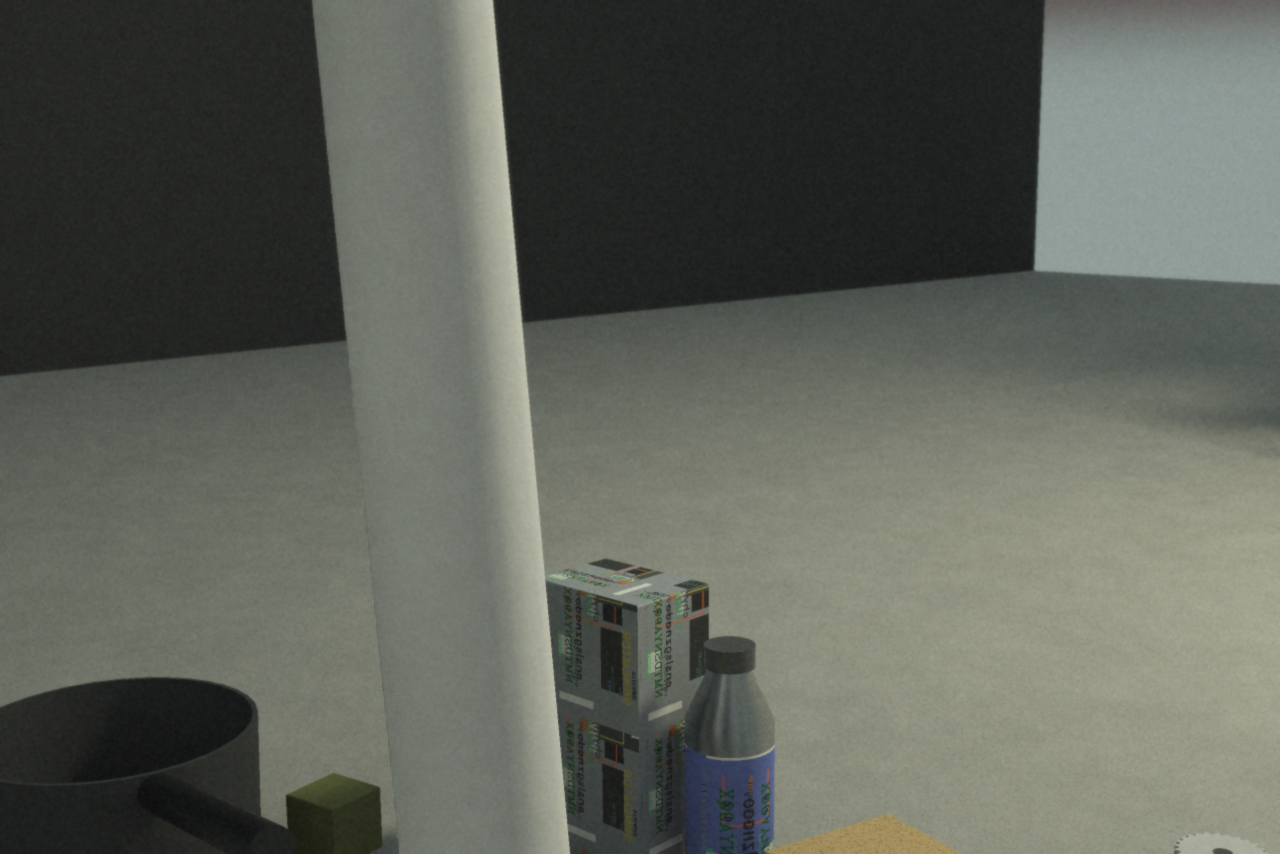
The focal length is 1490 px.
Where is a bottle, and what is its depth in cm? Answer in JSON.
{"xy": [729, 755], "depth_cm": 84.8}
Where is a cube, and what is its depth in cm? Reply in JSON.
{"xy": [335, 816], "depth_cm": 89.5}
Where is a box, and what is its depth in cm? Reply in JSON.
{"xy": [625, 701], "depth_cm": 86.8}
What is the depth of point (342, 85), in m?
0.44
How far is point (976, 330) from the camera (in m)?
3.65
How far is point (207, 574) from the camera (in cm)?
155.2
